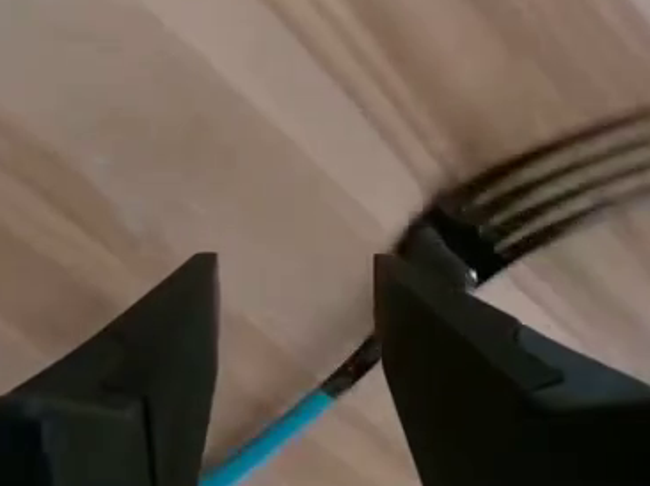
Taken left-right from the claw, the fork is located 8.5 cm right.
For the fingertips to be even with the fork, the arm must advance 3.9 cm.
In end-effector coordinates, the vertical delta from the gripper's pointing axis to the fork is 1.0 cm up.
